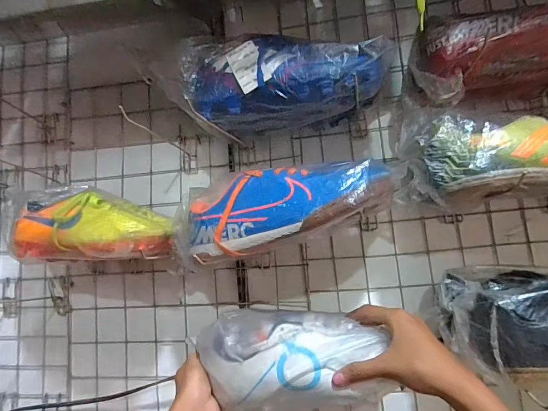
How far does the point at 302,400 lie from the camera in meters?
0.543

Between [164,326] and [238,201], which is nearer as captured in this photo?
[238,201]

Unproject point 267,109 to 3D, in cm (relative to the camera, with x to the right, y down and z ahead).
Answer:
(-0.8, -12.6, 44.8)

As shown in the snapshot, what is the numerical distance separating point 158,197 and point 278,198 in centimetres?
31.9

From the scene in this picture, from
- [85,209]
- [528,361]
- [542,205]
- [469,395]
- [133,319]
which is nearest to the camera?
[469,395]

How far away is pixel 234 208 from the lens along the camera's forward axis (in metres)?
0.401

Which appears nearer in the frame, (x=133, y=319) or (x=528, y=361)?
(x=528, y=361)

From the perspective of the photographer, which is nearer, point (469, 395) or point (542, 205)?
point (469, 395)

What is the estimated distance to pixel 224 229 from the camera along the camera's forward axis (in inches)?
15.82

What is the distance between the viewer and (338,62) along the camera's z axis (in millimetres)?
393

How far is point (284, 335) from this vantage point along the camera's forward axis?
0.387m

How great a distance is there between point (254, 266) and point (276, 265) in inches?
1.48

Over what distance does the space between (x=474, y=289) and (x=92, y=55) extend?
0.751m

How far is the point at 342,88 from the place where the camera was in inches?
16.08

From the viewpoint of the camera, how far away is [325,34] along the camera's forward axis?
0.601 meters

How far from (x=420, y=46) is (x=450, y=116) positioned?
11.7 cm

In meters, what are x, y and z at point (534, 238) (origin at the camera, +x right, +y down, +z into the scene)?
(0.399, 0.051, 0.526)

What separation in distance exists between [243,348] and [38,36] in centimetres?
70.9

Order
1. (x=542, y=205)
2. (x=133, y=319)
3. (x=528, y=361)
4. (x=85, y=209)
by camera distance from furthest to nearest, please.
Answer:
(x=133, y=319) → (x=542, y=205) → (x=85, y=209) → (x=528, y=361)

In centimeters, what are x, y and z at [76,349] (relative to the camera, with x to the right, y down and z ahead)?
(-35.4, 25.9, 61.6)

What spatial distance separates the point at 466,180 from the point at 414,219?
0.175 m

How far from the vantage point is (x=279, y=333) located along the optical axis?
390mm

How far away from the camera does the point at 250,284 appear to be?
0.577 meters
